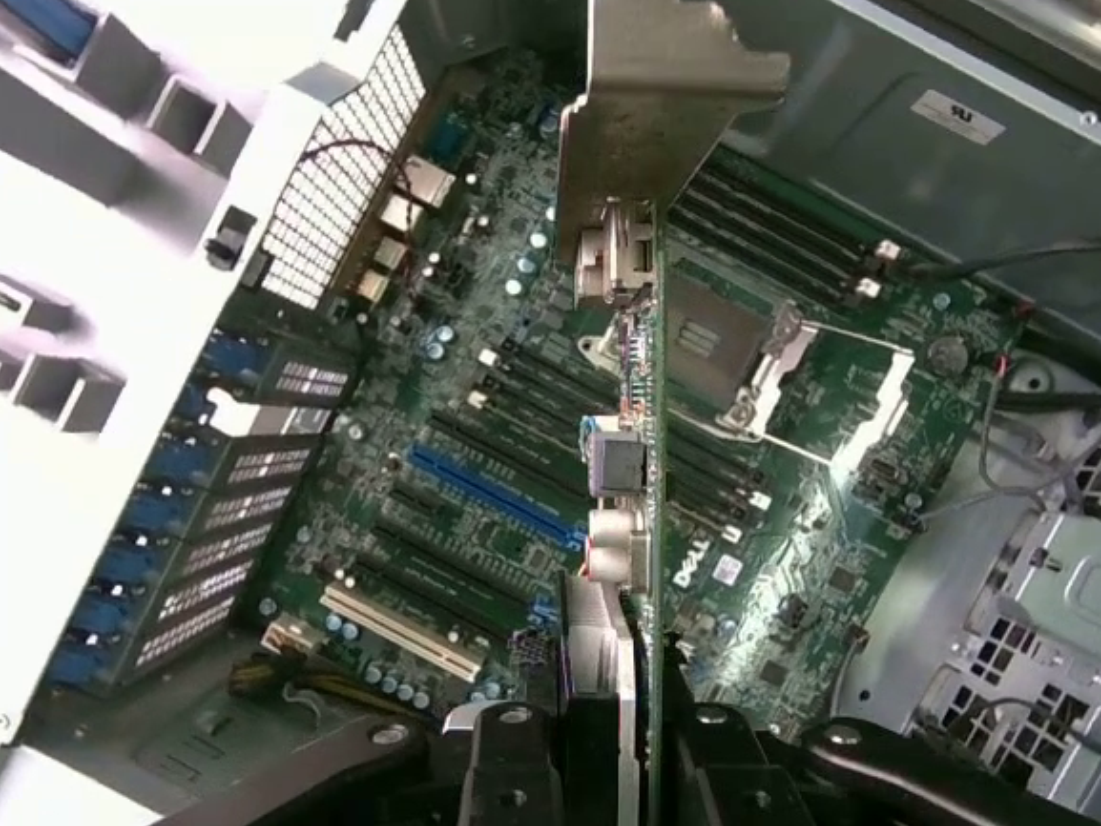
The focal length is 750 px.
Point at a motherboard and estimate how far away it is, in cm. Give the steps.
Position in the image: (827, 386)
Edges: (361, 332), (886, 583)
Size in pixels = √((886 − 361)² + (583 − 332)²) = 582 px
Real size ≈ 29.3 cm
Depth = focal length × real size ÷ size in pixels = 750 × 29.3 ÷ 582 = 37.8 cm
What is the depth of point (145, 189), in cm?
39.3
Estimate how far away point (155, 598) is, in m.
0.274
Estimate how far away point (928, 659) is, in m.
0.393
